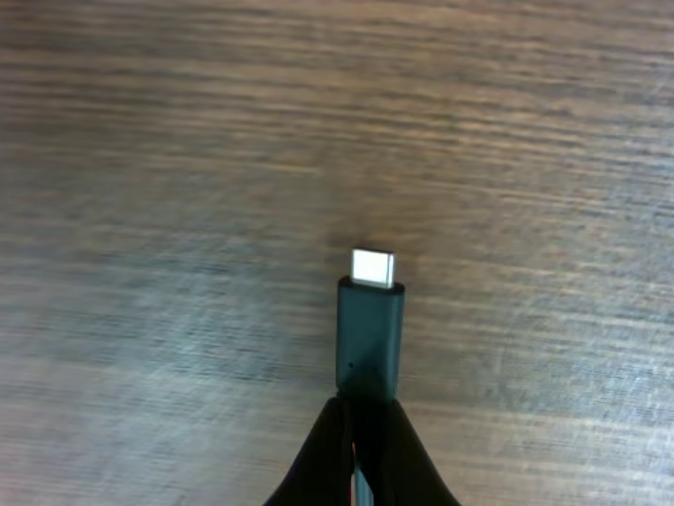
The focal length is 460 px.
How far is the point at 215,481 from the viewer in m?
0.112

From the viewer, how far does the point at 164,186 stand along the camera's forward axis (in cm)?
8.8

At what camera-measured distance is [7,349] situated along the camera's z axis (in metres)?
0.105

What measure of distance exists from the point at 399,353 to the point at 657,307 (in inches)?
2.00

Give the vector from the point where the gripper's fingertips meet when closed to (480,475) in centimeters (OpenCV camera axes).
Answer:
(2.7, 1.6, 0.7)

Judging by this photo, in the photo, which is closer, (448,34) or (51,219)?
(448,34)

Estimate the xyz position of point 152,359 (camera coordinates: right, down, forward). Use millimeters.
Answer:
(-40, 23, 102)

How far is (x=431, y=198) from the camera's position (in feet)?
0.270

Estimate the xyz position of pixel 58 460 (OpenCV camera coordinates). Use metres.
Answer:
(-0.068, 0.051, 0.115)

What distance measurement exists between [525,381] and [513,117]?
2.10 inches

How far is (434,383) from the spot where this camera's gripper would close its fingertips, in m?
0.017

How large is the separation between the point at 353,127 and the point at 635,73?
0.047 meters

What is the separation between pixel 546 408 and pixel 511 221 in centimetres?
4.3

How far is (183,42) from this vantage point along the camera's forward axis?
0.259ft

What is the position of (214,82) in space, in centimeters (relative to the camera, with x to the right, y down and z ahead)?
(-2.1, -3.0, 8.0)

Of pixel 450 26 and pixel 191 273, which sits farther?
pixel 191 273

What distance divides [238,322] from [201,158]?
0.111ft

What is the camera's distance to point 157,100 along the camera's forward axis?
3.25 inches

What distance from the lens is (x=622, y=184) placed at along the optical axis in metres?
0.077

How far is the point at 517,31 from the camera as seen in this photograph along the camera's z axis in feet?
0.235

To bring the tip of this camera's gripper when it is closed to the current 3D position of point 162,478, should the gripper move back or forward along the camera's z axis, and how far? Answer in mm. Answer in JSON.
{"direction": "forward", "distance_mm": 19}

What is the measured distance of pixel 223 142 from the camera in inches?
3.30

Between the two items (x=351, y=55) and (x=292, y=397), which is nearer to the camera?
(x=351, y=55)

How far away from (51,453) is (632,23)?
0.497 ft

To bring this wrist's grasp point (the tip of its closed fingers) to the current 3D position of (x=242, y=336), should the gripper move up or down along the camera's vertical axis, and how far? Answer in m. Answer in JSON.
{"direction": "up", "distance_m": 0.017}
